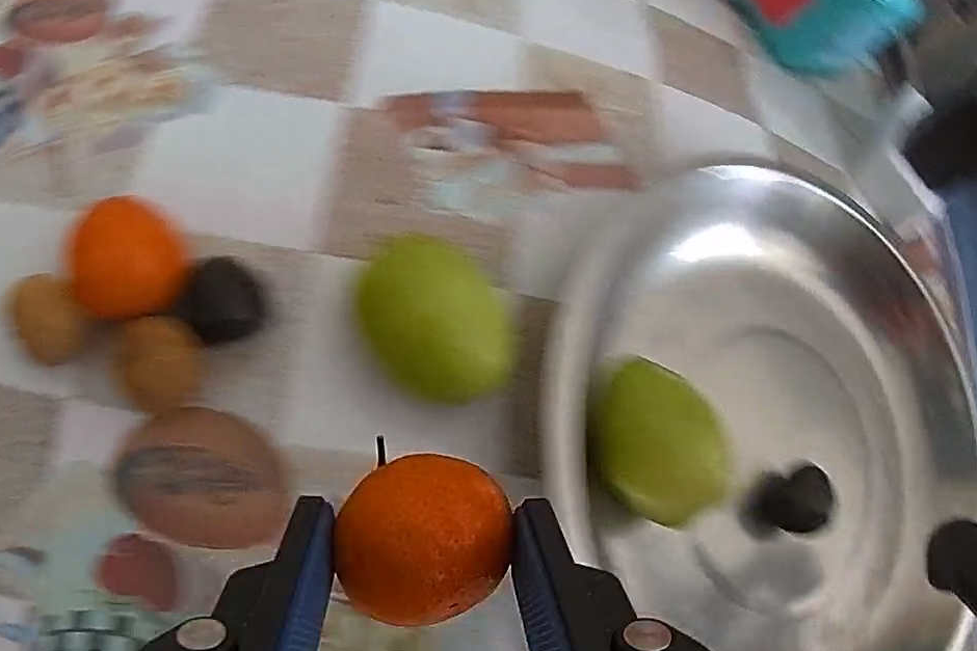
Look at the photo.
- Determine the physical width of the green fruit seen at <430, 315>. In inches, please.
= 1.8
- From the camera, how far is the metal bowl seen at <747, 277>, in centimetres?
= 23.3
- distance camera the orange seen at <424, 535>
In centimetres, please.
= 10.6
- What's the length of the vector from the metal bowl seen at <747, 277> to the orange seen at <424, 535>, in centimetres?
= 19.4
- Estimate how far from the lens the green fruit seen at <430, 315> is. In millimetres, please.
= 162
